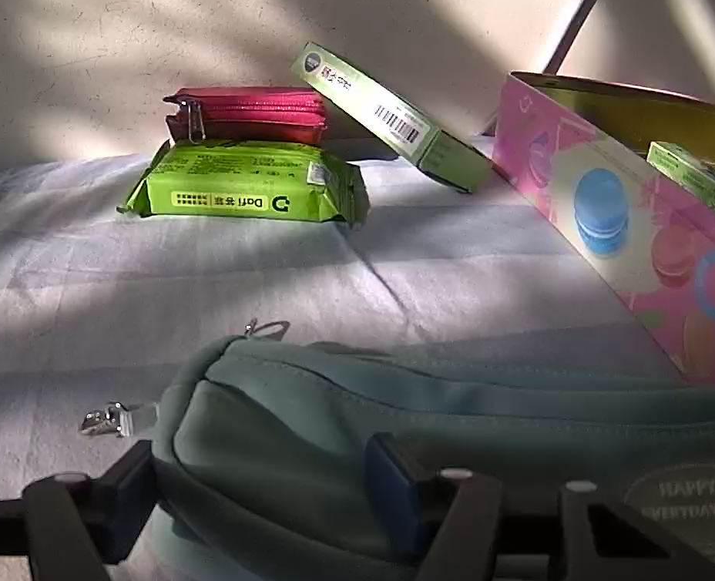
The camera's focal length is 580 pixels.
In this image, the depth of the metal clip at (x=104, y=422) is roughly 18.2 centimetres.
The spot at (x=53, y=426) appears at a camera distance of 17.6 centimetres.
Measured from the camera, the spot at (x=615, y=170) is 26.9 centimetres away.
